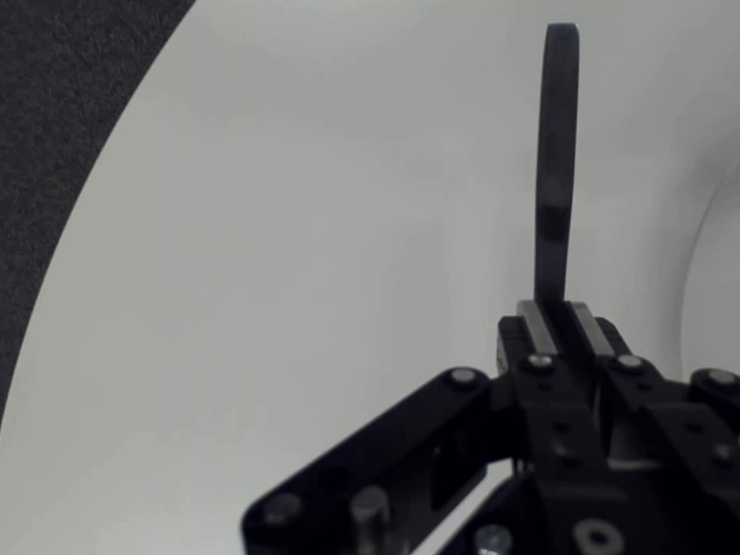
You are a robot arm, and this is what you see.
Input: Does the knife fit in 22mm of space side to side? Return a boolean.
Output: True
Input: Figure out the length of the knife.
Output: 84mm.
Input: Need depth of the knife from the camera.
Output: 160mm.
